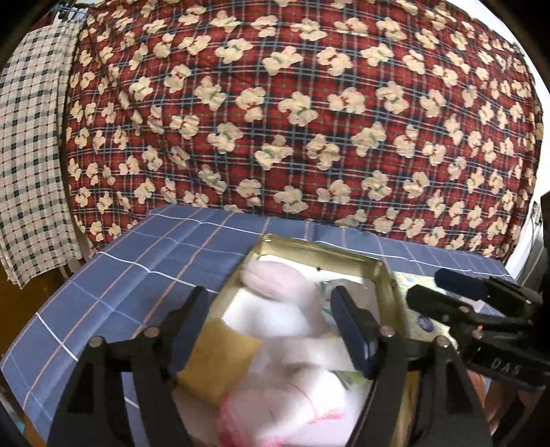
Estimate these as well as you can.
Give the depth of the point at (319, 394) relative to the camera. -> about 119 mm
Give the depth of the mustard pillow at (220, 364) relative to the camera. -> about 119 mm
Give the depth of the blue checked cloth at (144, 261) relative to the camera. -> about 304 mm
